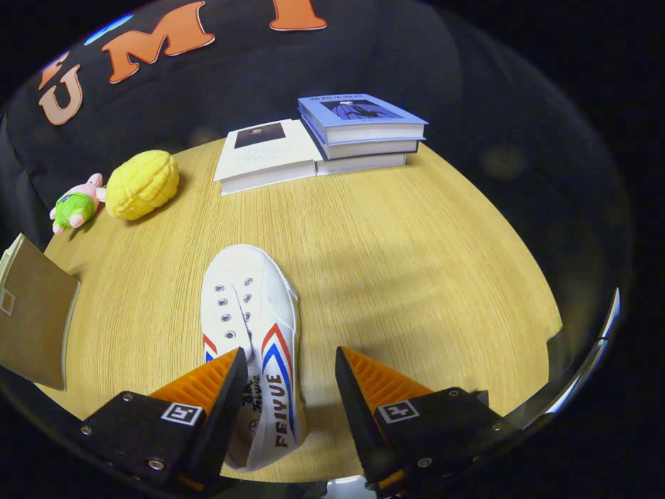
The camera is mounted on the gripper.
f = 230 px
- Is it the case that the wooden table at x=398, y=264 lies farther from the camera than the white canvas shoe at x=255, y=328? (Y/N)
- Y
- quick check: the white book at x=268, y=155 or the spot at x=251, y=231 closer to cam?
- The spot at x=251, y=231 is closer.
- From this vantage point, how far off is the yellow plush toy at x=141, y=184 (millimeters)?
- It's 272 mm away.
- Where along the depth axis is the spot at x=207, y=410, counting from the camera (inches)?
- It's 2.5 in away.
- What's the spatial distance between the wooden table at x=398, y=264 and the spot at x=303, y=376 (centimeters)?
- ~16.3 cm
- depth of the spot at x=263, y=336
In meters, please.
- Its depth is about 0.154 m.
